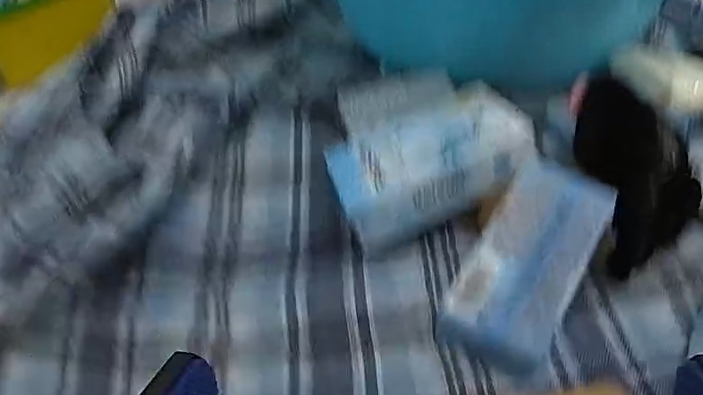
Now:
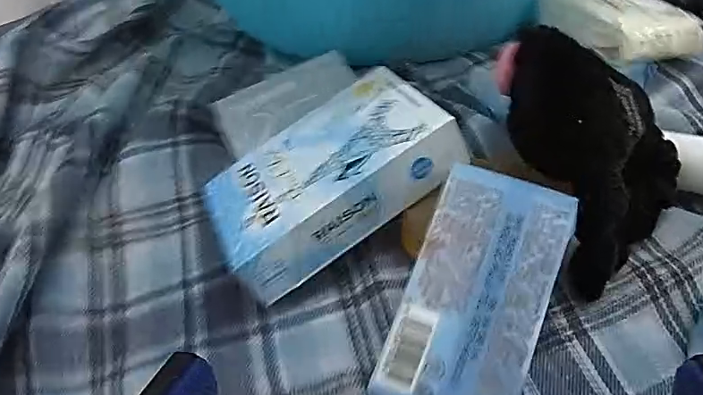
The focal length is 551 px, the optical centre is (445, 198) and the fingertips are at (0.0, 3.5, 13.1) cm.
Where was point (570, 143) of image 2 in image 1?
[617, 162]
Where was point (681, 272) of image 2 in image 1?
[693, 271]
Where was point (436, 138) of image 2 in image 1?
[517, 140]
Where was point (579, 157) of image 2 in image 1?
[624, 170]
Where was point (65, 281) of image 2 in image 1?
[192, 206]
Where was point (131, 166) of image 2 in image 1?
[258, 131]
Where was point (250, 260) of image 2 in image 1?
[359, 210]
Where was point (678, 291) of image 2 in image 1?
[688, 285]
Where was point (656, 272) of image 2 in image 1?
[673, 268]
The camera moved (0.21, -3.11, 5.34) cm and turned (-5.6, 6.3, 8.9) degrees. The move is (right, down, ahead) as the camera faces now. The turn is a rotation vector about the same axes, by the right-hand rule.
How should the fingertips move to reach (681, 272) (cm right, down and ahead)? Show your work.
Same point in image 1: (693, 271)
Lens distortion: noticeable, but triangulation still works here
Without the rotation = (693, 271) rotated by (5.6, -6.3, -8.9) degrees = (626, 182)
Disparity in y = 182 - 272 = -90 px
Pixels from centre = 182 - 198 = -16 px
Depth = (focal length * move down - pixels from centre * move ahead) / disparity = (551 * (-3.11) - (-16) * 5.34) / (-90) = (-1713.61 - (-85.44)) / (-90) = -1628.17 / (-90) = 18.1 cm
Right of the camera: about 8.3 cm
Down from the camera: about 2.6 cm
From the fingertips = (right, down, depth) - fingertips = (8.3, 2.6, 18.1) - (0.0, 3.5, 13.1) = (8.3, -0.9, 5.0) cm
Between the fingers? no
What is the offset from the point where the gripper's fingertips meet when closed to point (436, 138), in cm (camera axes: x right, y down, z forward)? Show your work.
Same point in image 1: (517, 140)
Lens distortion: small
Without the rotation = (517, 140) rotated by (5.6, -6.3, -8.9) degrees = (443, 80)
Disparity in y = 80 - 138 = -58 px
Pixels from centre = 80 - 198 = -118 px
Depth = (focal length * move down - pixels from centre * move ahead) / disparity = (551 * (-3.11) - (-118) * 5.34) / (-58) = (-1713.61 - (-630.12)) / (-58) = -1083.49 / (-58) = 18.7 cm
Right of the camera = (x - centre x) * depth / focal length = (436 - 445) * 18.7 / 551 = -0.3 cm
Down from the camera = (y - centre y) * depth / focal length = (138 - 198) * 18.7 / 551 = -2.0 cm
From the fingertips = (right, down, depth) - fingertips = (-0.3, -2.0, 18.7) - (0.0, 3.5, 13.1) = (-0.3, -5.5, 5.6) cm
Between the fingers? no
